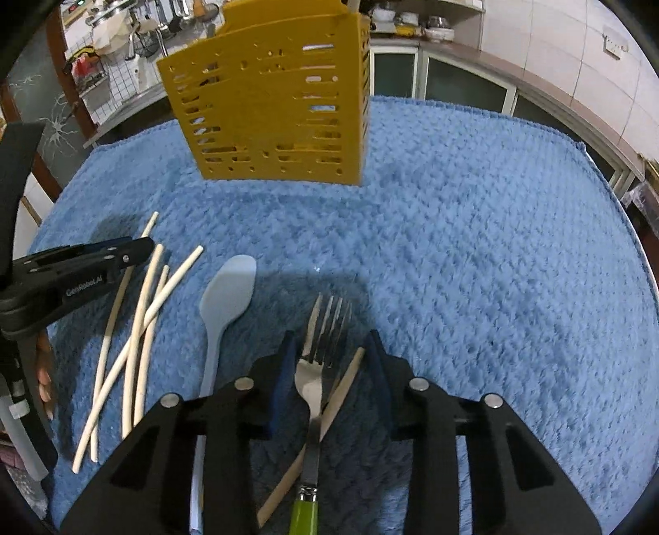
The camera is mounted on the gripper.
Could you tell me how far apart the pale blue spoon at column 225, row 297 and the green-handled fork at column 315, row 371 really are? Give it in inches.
Roughly 2.7 inches

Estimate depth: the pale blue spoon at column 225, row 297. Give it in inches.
Roughly 5.5 inches

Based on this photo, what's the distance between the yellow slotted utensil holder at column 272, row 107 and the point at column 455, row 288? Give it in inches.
Roughly 6.5 inches

